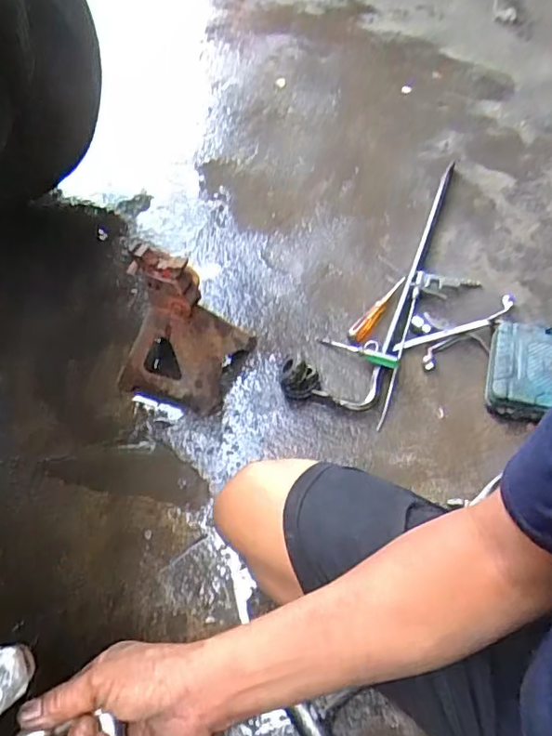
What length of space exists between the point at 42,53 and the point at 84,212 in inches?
14.67

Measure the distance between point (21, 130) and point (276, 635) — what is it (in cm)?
121.7

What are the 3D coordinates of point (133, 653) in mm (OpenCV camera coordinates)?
(-101, 203, 407)

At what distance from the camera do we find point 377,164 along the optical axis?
1.377 meters

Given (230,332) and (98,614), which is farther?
(230,332)

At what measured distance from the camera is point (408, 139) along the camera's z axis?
4.635 feet

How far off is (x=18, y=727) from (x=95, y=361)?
75.0cm

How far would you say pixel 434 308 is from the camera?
1.084 meters

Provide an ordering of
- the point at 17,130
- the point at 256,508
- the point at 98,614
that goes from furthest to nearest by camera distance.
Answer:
the point at 17,130 → the point at 98,614 → the point at 256,508

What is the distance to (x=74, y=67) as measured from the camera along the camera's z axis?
106.6 centimetres

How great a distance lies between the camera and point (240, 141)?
1.426 metres

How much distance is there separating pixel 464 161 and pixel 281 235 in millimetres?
483

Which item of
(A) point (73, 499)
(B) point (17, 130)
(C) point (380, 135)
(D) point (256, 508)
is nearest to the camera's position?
(D) point (256, 508)

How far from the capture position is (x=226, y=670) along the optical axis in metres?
0.393

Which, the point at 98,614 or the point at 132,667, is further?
the point at 98,614

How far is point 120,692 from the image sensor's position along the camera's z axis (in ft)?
1.255

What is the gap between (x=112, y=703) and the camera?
385 millimetres

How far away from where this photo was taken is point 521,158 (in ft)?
4.472

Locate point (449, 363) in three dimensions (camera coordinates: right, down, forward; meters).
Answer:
(0.311, -0.008, 1.027)

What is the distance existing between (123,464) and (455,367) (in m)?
0.603

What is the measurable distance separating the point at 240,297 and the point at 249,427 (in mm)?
296

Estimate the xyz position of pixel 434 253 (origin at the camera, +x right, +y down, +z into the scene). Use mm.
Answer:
(326, -236, 1176)

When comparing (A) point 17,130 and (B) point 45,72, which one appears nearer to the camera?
(B) point 45,72
